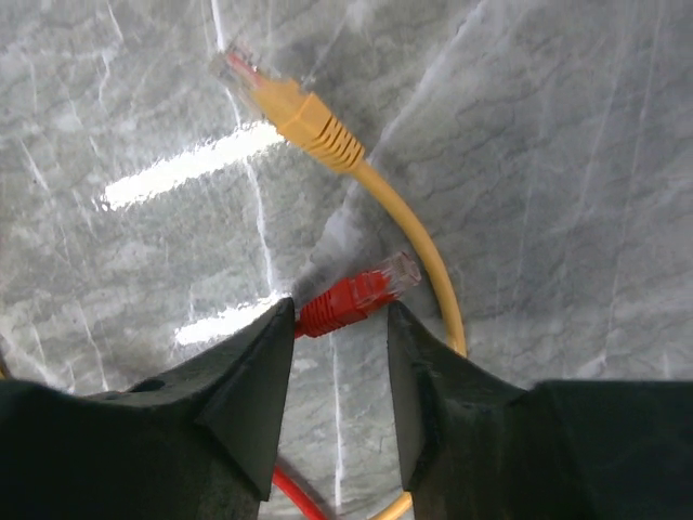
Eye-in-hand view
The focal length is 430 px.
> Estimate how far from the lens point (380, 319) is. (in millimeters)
155 mm.
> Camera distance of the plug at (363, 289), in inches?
5.2 in.
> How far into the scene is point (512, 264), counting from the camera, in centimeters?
14.3 cm.
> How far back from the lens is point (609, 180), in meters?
0.131 m.
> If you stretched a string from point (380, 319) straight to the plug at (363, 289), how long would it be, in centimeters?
2.6 cm.
